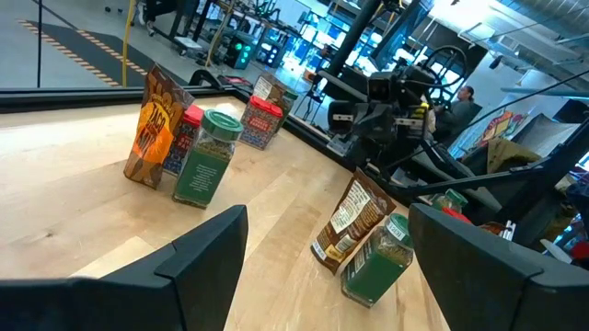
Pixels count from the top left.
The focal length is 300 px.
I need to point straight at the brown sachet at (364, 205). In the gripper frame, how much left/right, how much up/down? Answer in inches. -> Right by 2.6 in / down by 4.0 in
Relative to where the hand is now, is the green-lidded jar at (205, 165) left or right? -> Left
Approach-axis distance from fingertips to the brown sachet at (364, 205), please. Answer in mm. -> 212 mm
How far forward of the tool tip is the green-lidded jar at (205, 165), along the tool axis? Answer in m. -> 0.201 m
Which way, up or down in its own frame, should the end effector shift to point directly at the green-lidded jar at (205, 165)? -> Down
